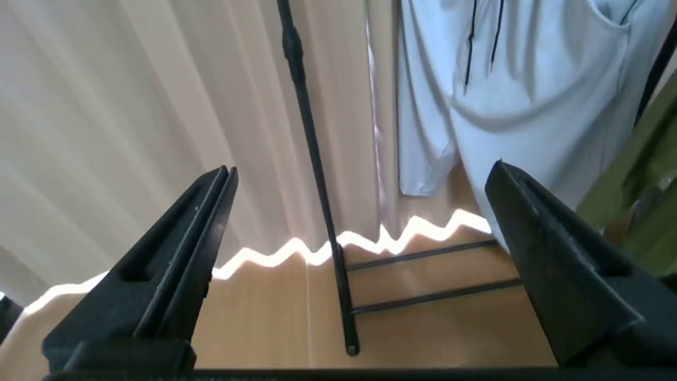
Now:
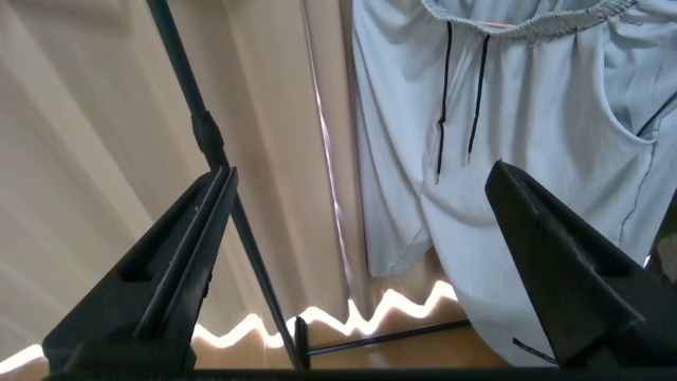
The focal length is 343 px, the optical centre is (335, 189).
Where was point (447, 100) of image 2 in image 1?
[476, 18]
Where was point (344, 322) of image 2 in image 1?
[375, 242]
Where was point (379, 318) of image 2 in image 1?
[405, 240]
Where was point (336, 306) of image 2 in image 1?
[369, 228]
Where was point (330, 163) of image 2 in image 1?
[373, 88]
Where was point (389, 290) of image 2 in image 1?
[414, 216]
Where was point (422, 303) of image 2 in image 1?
[443, 226]
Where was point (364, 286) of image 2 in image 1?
[395, 207]
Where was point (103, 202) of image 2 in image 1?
[185, 125]
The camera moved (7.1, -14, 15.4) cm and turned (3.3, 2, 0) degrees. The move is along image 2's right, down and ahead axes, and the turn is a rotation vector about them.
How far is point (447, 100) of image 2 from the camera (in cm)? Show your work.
Same point in image 1: (476, 18)
Lens distortion: small
Without the rotation = (476, 18) rotated by (-3.3, -2, 0) degrees = (459, 44)
Disparity in y = 44 - 100 = -56 px
Pixels from centre = 44 - 189 = -145 px
Depth = (focal length × move down - pixels from centre × move ahead) / disparity = (343 × (-14) - (-145) × 15.4) / (-56) = (-4802 - (-2233)) / (-56) = -2569 / (-56) = 45.9 cm
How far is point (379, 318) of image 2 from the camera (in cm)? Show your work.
Same point in image 1: (405, 240)
Lens distortion: small
Without the rotation = (405, 240) rotated by (-3.3, -2, 0) degrees = (393, 260)
Disparity in y = 260 - 318 = -58 px
Pixels from centre = 260 - 189 = 71 px
Depth = (focal length × move down - pixels from centre × move ahead) / disparity = (343 × (-14) - 71 × 15.4) / (-58) = (-4802 - 1093.4) / (-58) = -5895.4 / (-58) = 101.6 cm
